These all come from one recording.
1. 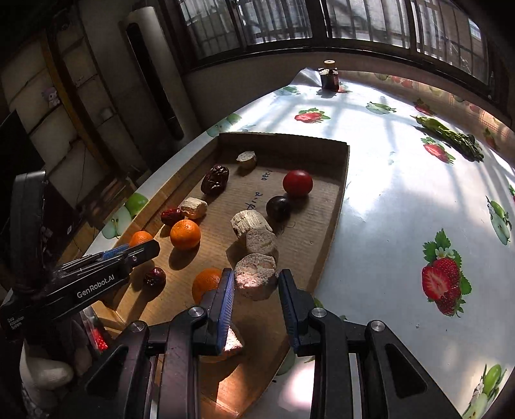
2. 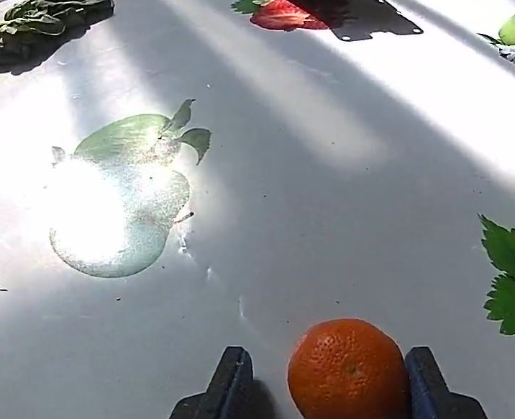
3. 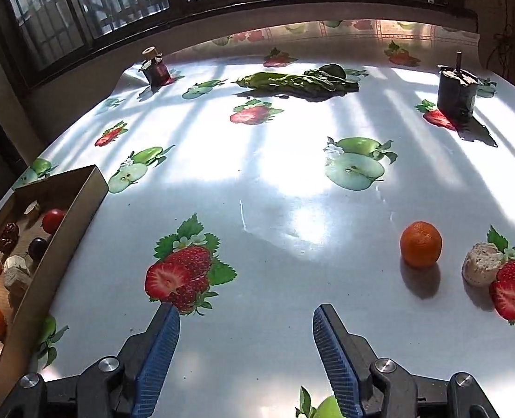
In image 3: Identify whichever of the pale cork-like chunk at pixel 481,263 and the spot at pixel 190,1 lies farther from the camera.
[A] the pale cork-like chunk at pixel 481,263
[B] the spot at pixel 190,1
B
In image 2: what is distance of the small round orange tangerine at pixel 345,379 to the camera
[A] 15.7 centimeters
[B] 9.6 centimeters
B
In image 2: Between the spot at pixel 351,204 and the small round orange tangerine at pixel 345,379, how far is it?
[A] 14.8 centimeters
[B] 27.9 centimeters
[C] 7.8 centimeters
C
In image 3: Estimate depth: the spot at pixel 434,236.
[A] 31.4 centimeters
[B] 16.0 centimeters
B
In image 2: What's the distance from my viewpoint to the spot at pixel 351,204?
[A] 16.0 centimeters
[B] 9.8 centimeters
A
